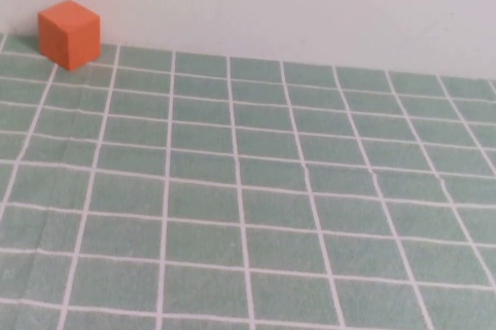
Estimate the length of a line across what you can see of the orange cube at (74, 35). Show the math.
Real span ≈ 5.3 cm
Endpoints: (37, 35), (100, 35)
Apparent span = 100 − 37 = 63 px
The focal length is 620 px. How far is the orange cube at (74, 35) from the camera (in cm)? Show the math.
Distance from the camera = focal length × real span / apparent span = 620 × 5.3 / 63 = 52.2 cm
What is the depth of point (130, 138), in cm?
46.6
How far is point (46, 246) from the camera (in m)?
0.36
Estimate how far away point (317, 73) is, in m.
0.58
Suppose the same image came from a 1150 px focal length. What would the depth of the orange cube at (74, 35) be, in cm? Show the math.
Distance from the camera = focal length × real span / apparent span = 1150 × 5.3 / 63 = 96.7 cm
